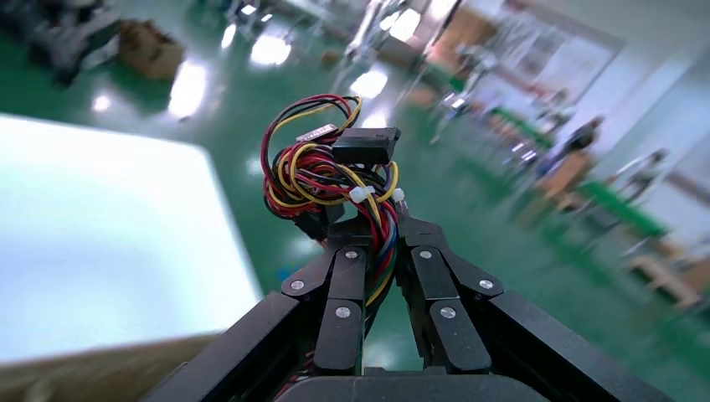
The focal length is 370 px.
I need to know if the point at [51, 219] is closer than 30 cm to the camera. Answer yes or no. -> No
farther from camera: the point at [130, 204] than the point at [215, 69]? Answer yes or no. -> No
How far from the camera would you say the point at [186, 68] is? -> Roughly 265 cm
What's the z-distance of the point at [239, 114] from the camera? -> Roughly 248 cm
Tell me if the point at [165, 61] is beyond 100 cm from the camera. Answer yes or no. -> Yes
